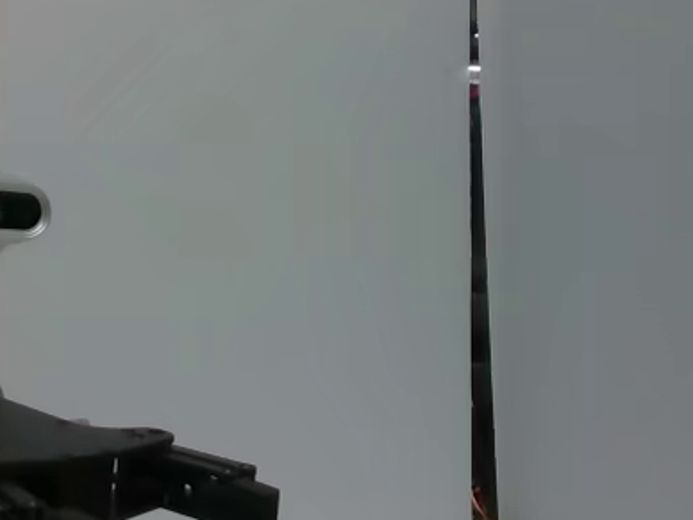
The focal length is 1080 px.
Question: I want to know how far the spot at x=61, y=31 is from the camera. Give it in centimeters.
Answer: 78.9 cm

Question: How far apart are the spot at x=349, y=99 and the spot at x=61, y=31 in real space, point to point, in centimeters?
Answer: 24.0 cm

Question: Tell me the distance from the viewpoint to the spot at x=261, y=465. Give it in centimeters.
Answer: 87.1 cm

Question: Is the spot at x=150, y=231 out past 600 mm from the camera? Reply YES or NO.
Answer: YES

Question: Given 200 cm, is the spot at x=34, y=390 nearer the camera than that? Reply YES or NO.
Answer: YES

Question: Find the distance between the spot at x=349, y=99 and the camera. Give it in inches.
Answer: 35.3 in

